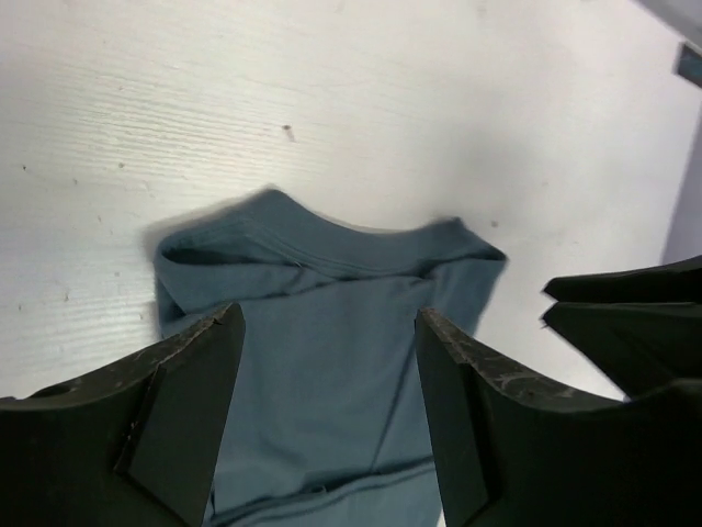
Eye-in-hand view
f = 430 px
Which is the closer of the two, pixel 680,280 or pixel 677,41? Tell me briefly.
Pixel 680,280.
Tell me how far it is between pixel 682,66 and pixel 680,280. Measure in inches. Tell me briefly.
Around 15.5 inches.
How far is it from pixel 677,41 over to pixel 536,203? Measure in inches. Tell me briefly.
10.9 inches
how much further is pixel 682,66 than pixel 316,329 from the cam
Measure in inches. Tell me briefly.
Something like 8.4 inches.
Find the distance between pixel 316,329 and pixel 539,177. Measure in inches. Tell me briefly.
Best guess: 10.0 inches.
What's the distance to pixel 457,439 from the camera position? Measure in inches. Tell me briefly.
About 3.7 inches from the camera.
